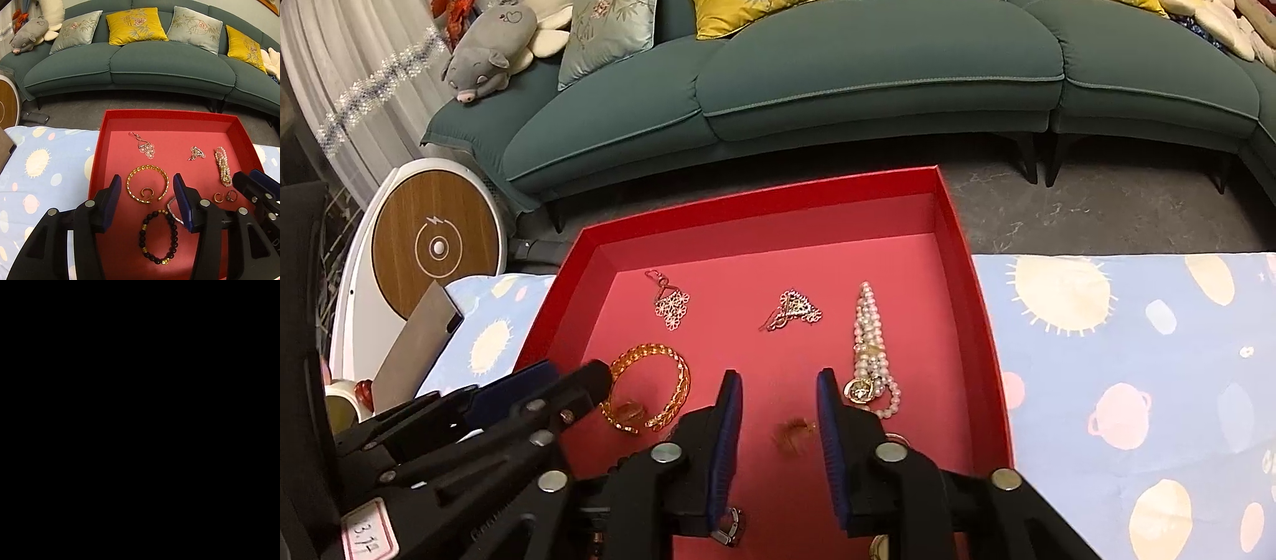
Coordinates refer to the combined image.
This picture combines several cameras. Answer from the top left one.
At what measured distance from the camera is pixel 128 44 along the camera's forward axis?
70.4cm

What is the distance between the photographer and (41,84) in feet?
2.087

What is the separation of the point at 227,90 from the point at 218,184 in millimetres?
686

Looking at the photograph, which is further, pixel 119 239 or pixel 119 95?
pixel 119 95

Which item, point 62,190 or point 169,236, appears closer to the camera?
point 169,236

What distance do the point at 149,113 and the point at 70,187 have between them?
6.60 inches

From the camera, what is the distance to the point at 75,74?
0.608 metres

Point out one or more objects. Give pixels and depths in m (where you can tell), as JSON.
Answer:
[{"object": "silver link bracelet", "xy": [173, 210]}, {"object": "pearl bracelet", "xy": [222, 166]}, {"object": "small gold ring", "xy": [147, 193]}, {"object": "green sofa", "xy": [147, 65], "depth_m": 0.579}, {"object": "black bead bracelet", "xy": [158, 237]}, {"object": "blue patterned cloth", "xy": [39, 172], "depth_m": 0.183}]

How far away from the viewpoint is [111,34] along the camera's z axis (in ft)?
2.395

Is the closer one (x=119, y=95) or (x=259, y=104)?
(x=259, y=104)

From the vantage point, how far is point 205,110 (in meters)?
0.875

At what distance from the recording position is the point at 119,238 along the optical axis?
0.131m

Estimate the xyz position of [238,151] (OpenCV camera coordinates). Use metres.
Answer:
(0.181, 0.019, 0.198)

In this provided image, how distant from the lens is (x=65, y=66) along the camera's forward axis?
0.595 meters

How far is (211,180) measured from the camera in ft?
0.585

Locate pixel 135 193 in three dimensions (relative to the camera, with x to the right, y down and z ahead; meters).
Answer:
(-0.007, 0.071, 0.169)

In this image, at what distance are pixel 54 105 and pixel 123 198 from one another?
3.663ft

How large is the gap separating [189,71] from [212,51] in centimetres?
46.0
